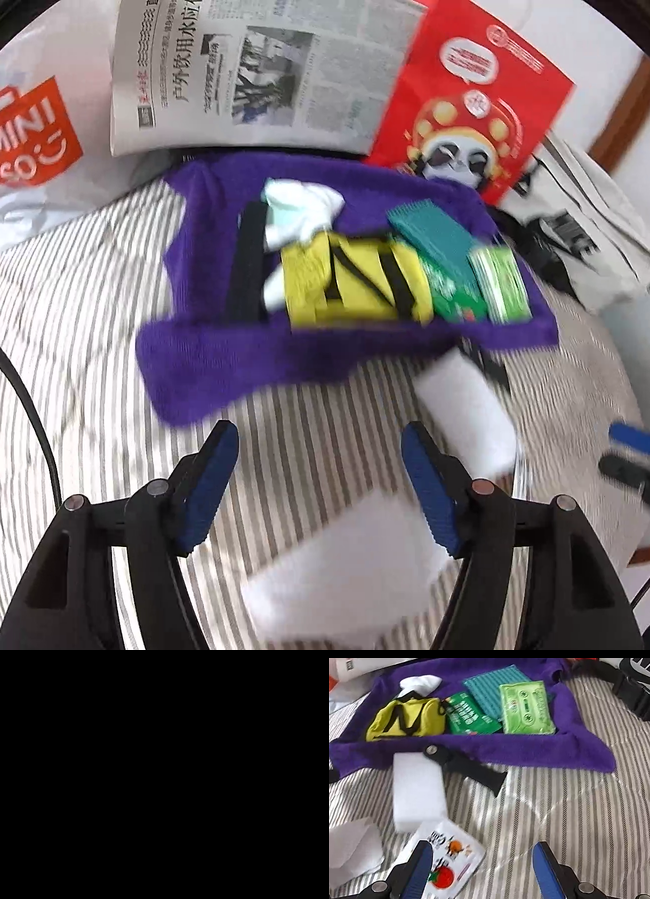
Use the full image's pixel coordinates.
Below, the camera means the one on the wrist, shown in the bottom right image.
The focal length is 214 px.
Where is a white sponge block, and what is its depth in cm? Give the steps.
Pixel: (418, 794)
Edge pixels: (392, 793), (444, 790)
Size in the image = sqrt((444 - 392)^2 + (793 - 790)^2) = 52 px
Real size: about 5.1 cm
Depth = focal length * real size / size in the image = 214 * 5.1 / 52 = 21.0 cm
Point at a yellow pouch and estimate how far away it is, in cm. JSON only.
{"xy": [406, 721], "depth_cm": 26.2}
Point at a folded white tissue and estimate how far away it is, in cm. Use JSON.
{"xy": [346, 853], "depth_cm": 21.8}
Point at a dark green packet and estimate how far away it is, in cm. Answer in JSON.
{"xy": [470, 717], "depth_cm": 26.5}
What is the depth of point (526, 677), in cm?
27.8
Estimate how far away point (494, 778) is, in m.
0.228
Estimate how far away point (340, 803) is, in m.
0.261
